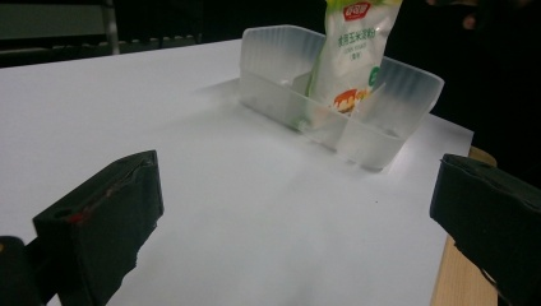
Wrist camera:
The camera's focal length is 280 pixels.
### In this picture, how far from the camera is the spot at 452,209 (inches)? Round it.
approximately 3 inches

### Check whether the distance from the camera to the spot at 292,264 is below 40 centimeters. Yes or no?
yes

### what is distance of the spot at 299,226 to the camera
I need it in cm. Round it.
approximately 23 centimeters

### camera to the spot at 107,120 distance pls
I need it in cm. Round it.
approximately 30 centimeters

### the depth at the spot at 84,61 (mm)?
approximately 393 millimeters

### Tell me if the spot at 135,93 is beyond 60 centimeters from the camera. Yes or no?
no

